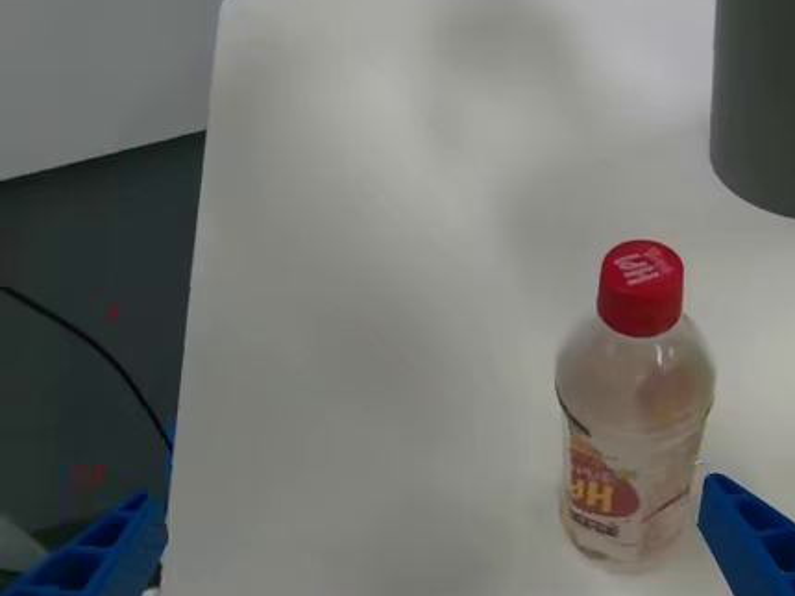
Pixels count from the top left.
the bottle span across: 2.4 inches
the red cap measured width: 1.2 inches
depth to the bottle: 11.3 inches
